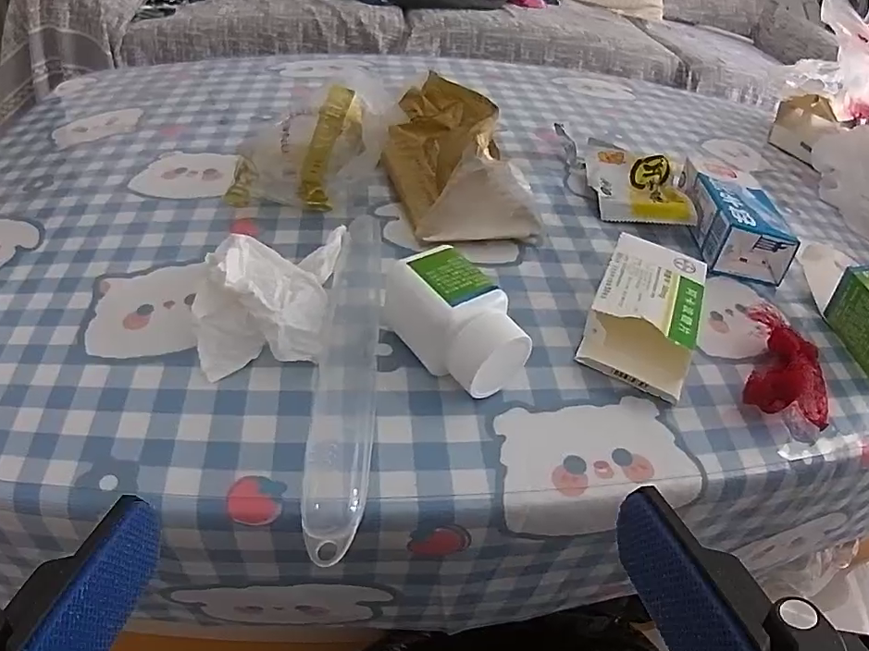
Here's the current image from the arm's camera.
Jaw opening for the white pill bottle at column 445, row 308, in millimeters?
About 49 mm

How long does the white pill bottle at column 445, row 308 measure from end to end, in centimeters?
About 7.5 cm

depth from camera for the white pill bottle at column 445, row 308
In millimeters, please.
About 245 mm

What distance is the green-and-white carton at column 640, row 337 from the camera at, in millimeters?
About 271 mm

